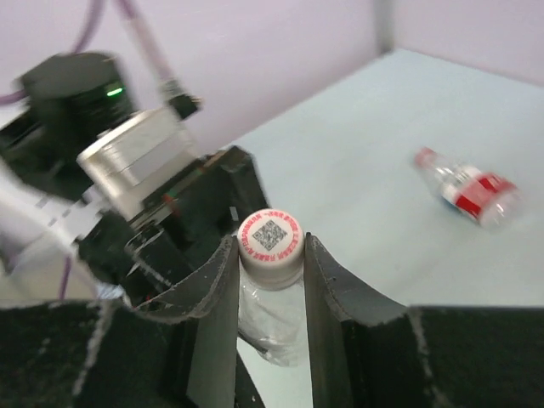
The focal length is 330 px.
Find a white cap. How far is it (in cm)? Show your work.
Pixel: (270, 235)
Endpoints: (270, 209), (270, 289)
Size in the image = 289 - 209 = 80 px
True size: about 3.2 cm
Depth = focal length * true size / size in the image = 330 * 3.2 / 80 = 13.2 cm
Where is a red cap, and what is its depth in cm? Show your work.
Pixel: (426, 153)
Endpoints: (416, 164), (430, 149)
Size in the image = sqrt((430 - 416)^2 + (164 - 149)^2) = 21 px
True size: about 3.2 cm
Depth = focal length * true size / size in the image = 330 * 3.2 / 21 = 50.3 cm
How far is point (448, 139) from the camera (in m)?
0.578
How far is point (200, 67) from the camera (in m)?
0.696
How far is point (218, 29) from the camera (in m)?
0.672
